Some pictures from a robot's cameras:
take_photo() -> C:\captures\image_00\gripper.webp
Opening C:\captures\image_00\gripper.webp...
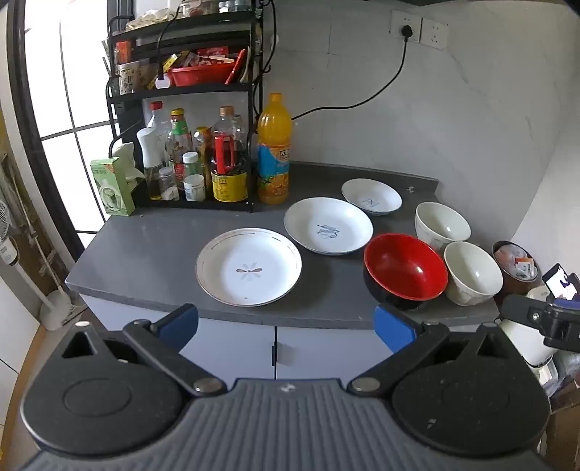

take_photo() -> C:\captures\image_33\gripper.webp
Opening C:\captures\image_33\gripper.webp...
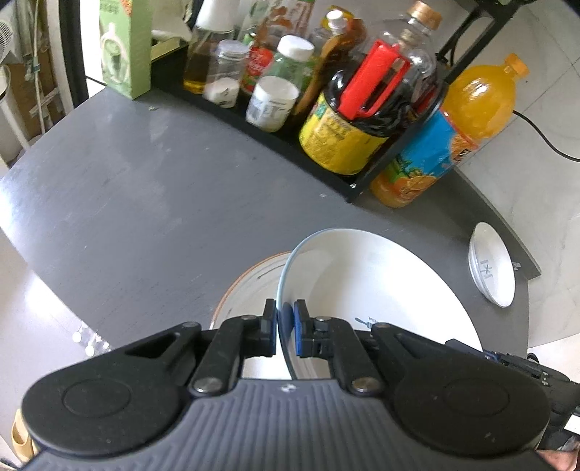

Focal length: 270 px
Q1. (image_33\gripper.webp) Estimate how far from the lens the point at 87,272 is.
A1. I'd say 21.2 centimeters.

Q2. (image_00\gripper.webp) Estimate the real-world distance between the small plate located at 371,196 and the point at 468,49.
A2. Somewhere around 57.5 centimeters.

